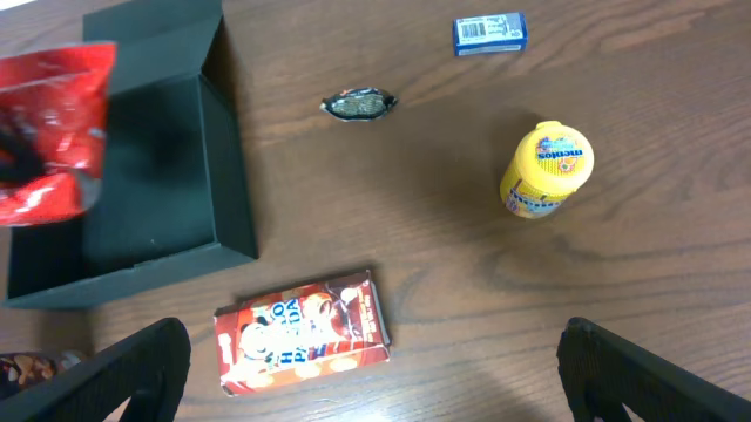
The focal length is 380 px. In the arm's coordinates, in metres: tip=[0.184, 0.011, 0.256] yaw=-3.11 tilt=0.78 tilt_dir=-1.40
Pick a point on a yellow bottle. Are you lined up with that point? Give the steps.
Yellow bottle: at (548, 171)
Spot straight below the gripper: (412, 347)
Error right in the image ~ 0.110 m
Error up in the image ~ 0.127 m
Image right, in the arm's axes = (cos(yaw), sin(yaw)) = (cos(-3.11), sin(-3.11)) = (-1.000, -0.032)
Image up, in the arm's axes = (-sin(yaw), cos(yaw)) = (0.032, -1.000)
Move = error right * image right + error up * image up = 0.110 * (-1.000, -0.032) + 0.127 * (0.032, -1.000) = (-0.106, -0.131) m
Goal = tip + move = (0.184, 0.011) + (-0.106, -0.131) = (0.078, -0.120) m
Length of the move = sqrt((-0.106)**2 + (-0.131)**2) = 0.169 m
Lined up (within 0.02 m)? 0.169 >= 0.02, so no
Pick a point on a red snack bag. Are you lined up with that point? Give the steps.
Red snack bag: at (53, 80)
Spot straight below the gripper: (412, 347)
Error right in the image ~ -0.241 m
Error up in the image ~ 0.175 m
Image right, in the arm's axes = (cos(yaw), sin(yaw)) = (cos(-3.11), sin(-3.11)) = (-1.000, -0.032)
Image up, in the arm's axes = (-sin(yaw), cos(yaw)) = (0.032, -1.000)
Move = error right * image right + error up * image up = -0.241 * (-1.000, -0.032) + 0.175 * (0.032, -1.000) = (0.247, -0.167) m
Goal = tip + move = (0.184, 0.011) + (0.247, -0.167) = (0.431, -0.156) m
Length of the move = sqrt(0.247**2 + (-0.167)**2) = 0.298 m
Lined up (within 0.02 m)? 0.298 >= 0.02, so no
